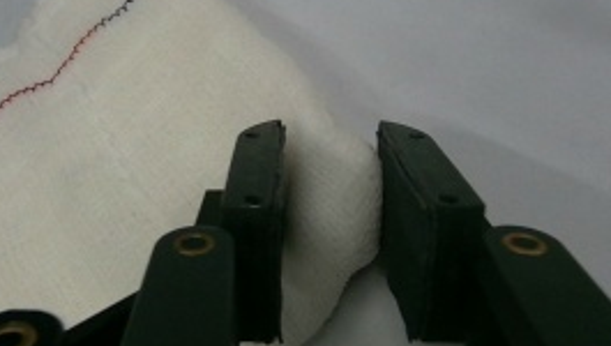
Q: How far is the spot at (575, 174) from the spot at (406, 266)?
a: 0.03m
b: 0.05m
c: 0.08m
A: b
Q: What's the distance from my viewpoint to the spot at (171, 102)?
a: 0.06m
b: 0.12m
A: b
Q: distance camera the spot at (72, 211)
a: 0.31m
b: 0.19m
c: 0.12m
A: c
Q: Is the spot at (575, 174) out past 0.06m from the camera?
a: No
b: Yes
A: b
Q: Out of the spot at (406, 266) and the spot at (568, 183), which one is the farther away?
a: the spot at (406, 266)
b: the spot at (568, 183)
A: b
